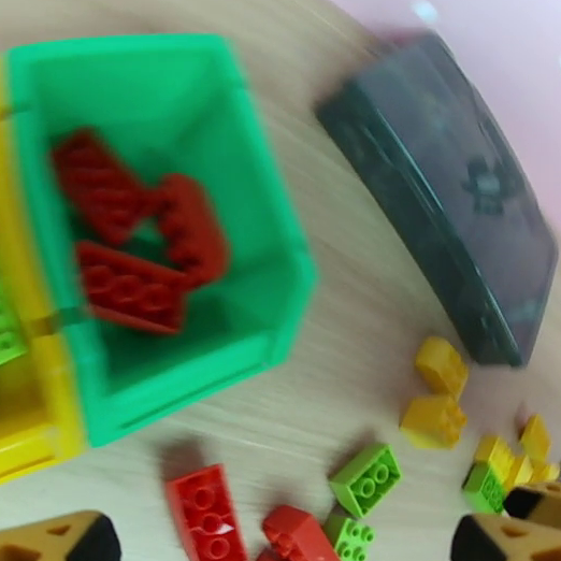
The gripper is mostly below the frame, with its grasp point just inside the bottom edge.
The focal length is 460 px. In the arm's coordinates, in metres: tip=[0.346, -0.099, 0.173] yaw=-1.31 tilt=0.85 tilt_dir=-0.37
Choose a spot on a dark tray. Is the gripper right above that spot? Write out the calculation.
Dark tray: pixel (450, 199)
Spot straight below the gripper: (112, 452)
Gap right in the picture ≈ 0.227 m
Gap up in the picture ≈ 0.181 m
Picture right, in the arm's axes = (cos(yaw), sin(yaw)) = (cos(-1.31), sin(-1.31)) = (0.258, -0.966)
Picture up, in the arm's axes = (-sin(yaw), cos(yaw)) = (0.966, 0.258)
Move = gap right × picture right + gap up × picture up = 0.227 × (0.258, -0.966) + 0.181 × (0.966, 0.258) = (0.233, -0.173) m
Goal = tip + move = (0.346, -0.099) + (0.233, -0.173) = (0.579, -0.272) m
Length of the move = √(0.233² + (-0.173)²) = 0.290 m
Lined up (within 0.02 m)? 0.290 ≥ 0.02, so no
